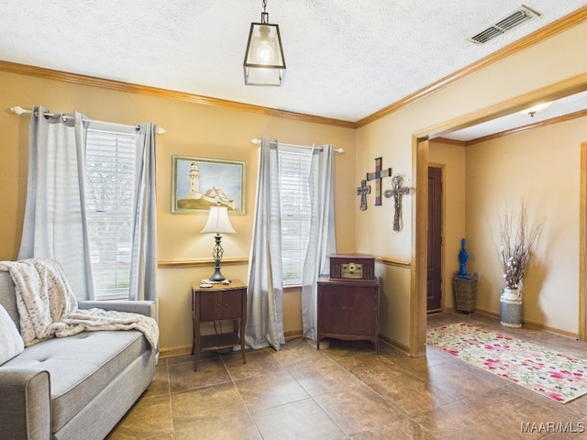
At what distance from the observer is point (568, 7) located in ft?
5.86

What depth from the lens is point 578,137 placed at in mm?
3508

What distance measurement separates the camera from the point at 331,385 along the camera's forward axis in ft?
8.02

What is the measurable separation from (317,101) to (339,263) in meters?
1.68

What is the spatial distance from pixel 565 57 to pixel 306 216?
2.46 metres

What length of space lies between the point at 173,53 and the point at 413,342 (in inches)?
129

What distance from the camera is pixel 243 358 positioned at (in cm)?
285

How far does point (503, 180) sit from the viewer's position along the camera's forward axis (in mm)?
4277

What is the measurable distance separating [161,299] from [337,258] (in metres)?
1.77

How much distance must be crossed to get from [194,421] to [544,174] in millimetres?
4565

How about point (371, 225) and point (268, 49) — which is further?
point (371, 225)

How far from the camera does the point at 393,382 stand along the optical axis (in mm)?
2498

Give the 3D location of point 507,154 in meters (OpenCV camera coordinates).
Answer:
(2.94, -0.90, 4.23)

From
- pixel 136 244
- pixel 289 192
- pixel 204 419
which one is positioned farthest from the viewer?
pixel 289 192

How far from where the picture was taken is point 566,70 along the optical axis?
1905 millimetres

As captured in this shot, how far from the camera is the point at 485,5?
1.78 m

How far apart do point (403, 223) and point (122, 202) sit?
272cm

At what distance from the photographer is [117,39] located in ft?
7.05

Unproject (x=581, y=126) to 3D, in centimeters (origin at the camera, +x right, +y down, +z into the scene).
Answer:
(325, -106, 348)

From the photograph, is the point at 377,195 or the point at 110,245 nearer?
the point at 110,245

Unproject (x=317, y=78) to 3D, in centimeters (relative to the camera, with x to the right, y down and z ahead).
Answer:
(21, -123, 267)

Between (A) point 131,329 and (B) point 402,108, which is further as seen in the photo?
(B) point 402,108

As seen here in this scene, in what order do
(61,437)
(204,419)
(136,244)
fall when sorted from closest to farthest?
(61,437) < (204,419) < (136,244)
